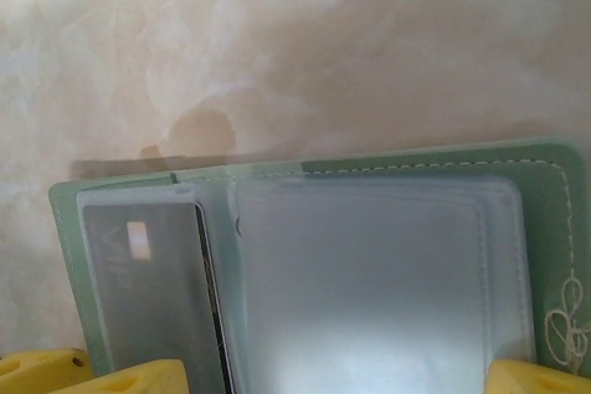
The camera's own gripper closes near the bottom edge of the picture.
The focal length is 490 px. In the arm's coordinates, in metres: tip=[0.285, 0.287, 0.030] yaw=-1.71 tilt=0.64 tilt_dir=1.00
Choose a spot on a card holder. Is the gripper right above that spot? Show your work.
Card holder: pixel (534, 175)
Spot straight below the gripper: (375, 352)
Gap right in the image ≈ 0.029 m
Gap up in the image ≈ 0.040 m
Image right, in the arm's axes = (cos(yaw), sin(yaw)) = (cos(-1.71), sin(-1.71)) = (-0.139, -0.990)
Image up, in the arm's axes = (-sin(yaw), cos(yaw)) = (0.990, -0.139)
Move = gap right × image right + gap up × image up = 0.029 × (-0.139, -0.990) + 0.040 × (0.990, -0.139) = (0.036, -0.034) m
Target = tip + move = (0.285, 0.287) + (0.036, -0.034) = (0.321, 0.253) m
Distance to move = √(0.036² + (-0.034)²) = 0.050 m
Lined up (within 0.02 m)? 0.050 ≥ 0.02, so no
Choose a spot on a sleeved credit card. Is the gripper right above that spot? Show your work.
Sleeved credit card: pixel (143, 305)
Spot straight below the gripper: (375, 352)
Gap right in the image ≈ -0.076 m
Gap up in the image ≈ -0.006 m (as if seen from straight overhead; perspective puts the point's pixel above the landing spot)
Image right, in the arm's axes = (cos(yaw), sin(yaw)) = (cos(-1.71), sin(-1.71)) = (-0.139, -0.990)
Image up, in the arm's axes = (-sin(yaw), cos(yaw)) = (0.990, -0.139)
Move = gap right × image right + gap up × image up = -0.076 × (-0.139, -0.990) + (-0.006) × (0.990, -0.139) = (0.005, 0.076) m
Target = tip + move = (0.285, 0.287) + (0.005, 0.076) = (0.290, 0.363) m
Distance to move = √(0.005² + 0.076²) = 0.076 m
Lined up (within 0.02 m)? 0.076 ≥ 0.02, so no
